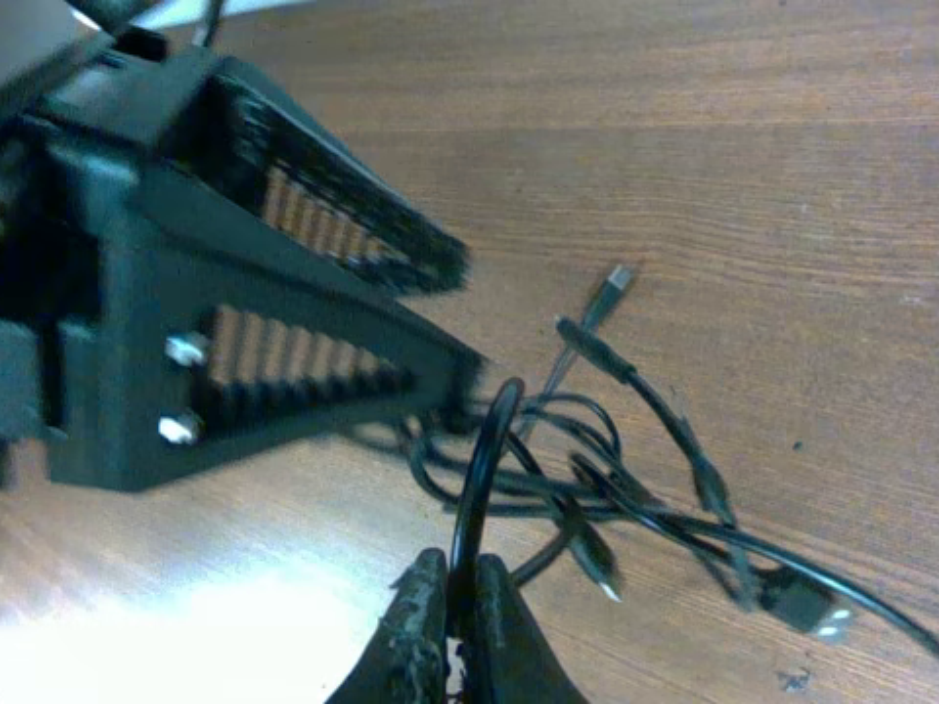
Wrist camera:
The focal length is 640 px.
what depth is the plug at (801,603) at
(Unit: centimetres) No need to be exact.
33
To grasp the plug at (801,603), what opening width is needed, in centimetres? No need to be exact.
3
